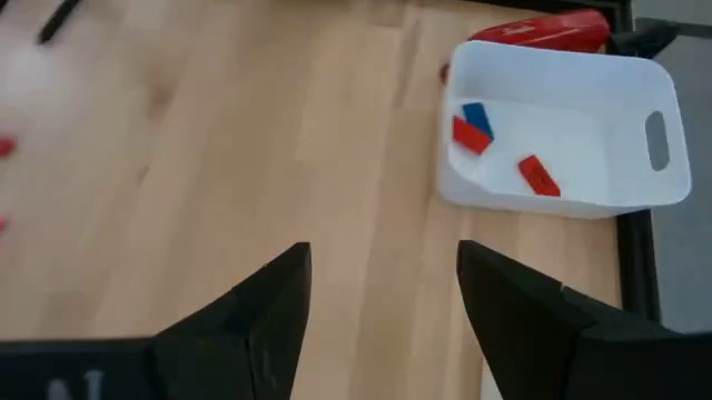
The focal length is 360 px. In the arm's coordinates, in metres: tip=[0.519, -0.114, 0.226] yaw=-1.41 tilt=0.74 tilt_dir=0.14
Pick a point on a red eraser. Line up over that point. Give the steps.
Red eraser: at (532, 170)
Where the gripper would land: (362, 315)
Offset right in the image ~ 0.168 m
Offset up in the image ~ 0.138 m
Image right, in the arm's axes = (cos(yaw), sin(yaw)) = (cos(-1.41), sin(-1.41)) = (0.160, -0.987)
Image up, in the arm's axes = (-sin(yaw), cos(yaw)) = (0.987, 0.160)
Move = offset right * image right + offset up * image up = 0.168 * (0.160, -0.987) + 0.138 * (0.987, 0.160) = (0.163, -0.144) m
New position = tip + move = (0.519, -0.114) + (0.163, -0.144) = (0.682, -0.258) m
Length of the move = sqrt(0.163**2 + (-0.144)**2) = 0.217 m
Already lined up (within 0.02 m)? 0.217 >= 0.02, so no
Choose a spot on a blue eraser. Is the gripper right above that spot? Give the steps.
Blue eraser: at (475, 116)
Where the gripper would land: (362, 315)
Offset right in the image ~ 0.119 m
Offset up in the image ~ 0.201 m
Image right, in the arm's axes = (cos(yaw), sin(yaw)) = (cos(-1.41), sin(-1.41)) = (0.160, -0.987)
Image up, in the arm's axes = (-sin(yaw), cos(yaw)) = (0.987, 0.160)
Move = offset right * image right + offset up * image up = 0.119 * (0.160, -0.987) + 0.201 * (0.987, 0.160) = (0.217, -0.085) m
New position = tip + move = (0.519, -0.114) + (0.217, -0.085) = (0.736, -0.199) m
Length of the move = sqrt(0.217**2 + (-0.085)**2) = 0.233 m
Lined up (within 0.02 m)? 0.233 >= 0.02, so no
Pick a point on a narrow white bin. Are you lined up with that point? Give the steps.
Narrow white bin: at (570, 101)
Where the gripper would land: (362, 315)
Offset right in the image ~ 0.216 m
Offset up in the image ~ 0.212 m
Image right, in the arm's axes = (cos(yaw), sin(yaw)) = (cos(-1.41), sin(-1.41)) = (0.160, -0.987)
Image up, in the arm's axes = (-sin(yaw), cos(yaw)) = (0.987, 0.160)
Move = offset right * image right + offset up * image up = 0.216 * (0.160, -0.987) + 0.212 * (0.987, 0.160) = (0.244, -0.179) m
New position = tip + move = (0.519, -0.114) + (0.244, -0.179) = (0.763, -0.293) m
Length of the move = sqrt(0.244**2 + (-0.179)**2) = 0.303 m
Lined up (within 0.02 m)? 0.303 >= 0.02, so no
